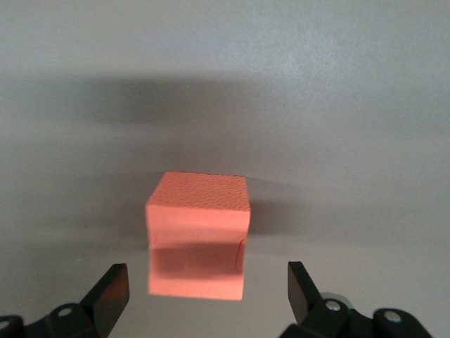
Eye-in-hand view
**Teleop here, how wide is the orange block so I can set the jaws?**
5.9 cm.

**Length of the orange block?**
8.4 cm.

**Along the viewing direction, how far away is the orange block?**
16.0 cm.

